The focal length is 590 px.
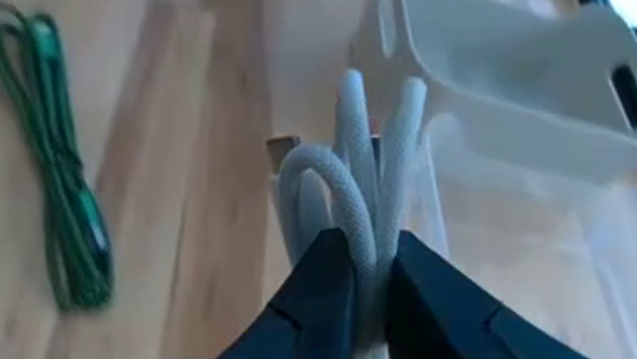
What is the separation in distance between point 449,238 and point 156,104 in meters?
0.19

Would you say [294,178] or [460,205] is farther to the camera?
[460,205]

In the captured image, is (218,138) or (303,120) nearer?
(218,138)

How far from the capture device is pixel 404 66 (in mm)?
314

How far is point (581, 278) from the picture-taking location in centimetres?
37.6

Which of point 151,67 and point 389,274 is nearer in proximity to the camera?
point 389,274

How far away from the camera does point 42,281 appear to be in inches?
9.93

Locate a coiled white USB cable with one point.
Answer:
(351, 180)

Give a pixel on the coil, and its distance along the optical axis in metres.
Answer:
[355, 247], 0.095 metres

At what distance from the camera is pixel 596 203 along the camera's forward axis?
421mm

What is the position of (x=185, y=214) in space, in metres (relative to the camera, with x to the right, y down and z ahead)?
(-0.067, 0.018, 0.296)

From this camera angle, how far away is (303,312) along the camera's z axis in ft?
0.24

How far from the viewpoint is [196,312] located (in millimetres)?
271

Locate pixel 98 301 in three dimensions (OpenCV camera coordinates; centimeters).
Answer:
(-9.2, 5.1, 24.8)

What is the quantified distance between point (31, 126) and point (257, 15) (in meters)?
0.18

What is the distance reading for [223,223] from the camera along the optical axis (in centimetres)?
30.1

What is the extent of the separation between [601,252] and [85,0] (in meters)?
0.37

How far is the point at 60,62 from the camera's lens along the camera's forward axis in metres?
0.31

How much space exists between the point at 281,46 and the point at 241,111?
0.07 metres
